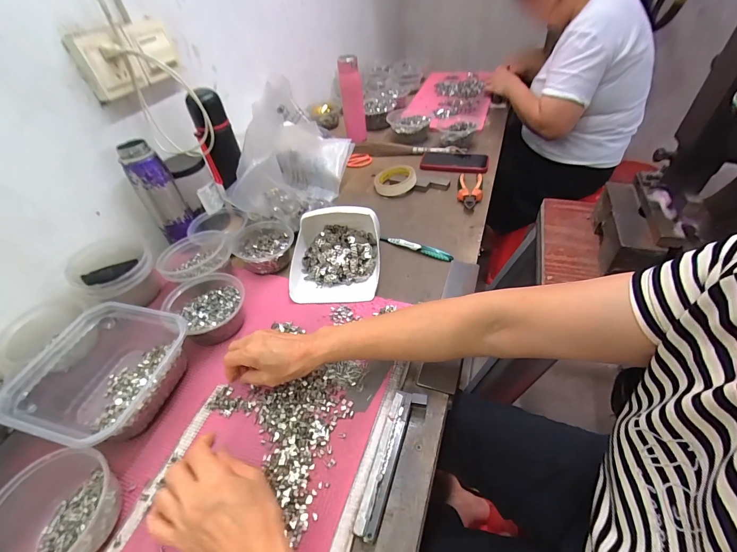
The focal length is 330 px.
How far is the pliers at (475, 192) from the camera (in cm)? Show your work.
Edges: (464, 174), (464, 206)
Physical size parallel to the image plane ≈ 7.2 cm
Size in the image = 206 - 174 = 32 px
Distance from the camera = focal length · physical size / size in the image = 330 · 7.2 / 32 = 74.2 cm
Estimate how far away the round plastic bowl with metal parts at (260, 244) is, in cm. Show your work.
Edges: (233, 242), (293, 242)
Physical size parallel to the image plane ≈ 11.5 cm
Size in the image = 293 - 233 = 60 px
Distance from the camera = focal length · physical size / size in the image = 330 · 11.5 / 60 = 63.2 cm
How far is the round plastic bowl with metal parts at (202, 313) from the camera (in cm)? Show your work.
Edges: (160, 309), (244, 309)
Physical size parallel to the image plane ≈ 13.2 cm
Size in the image = 244 - 160 = 84 px
Distance from the camera = focal length · physical size / size in the image = 330 · 13.2 / 84 = 51.9 cm
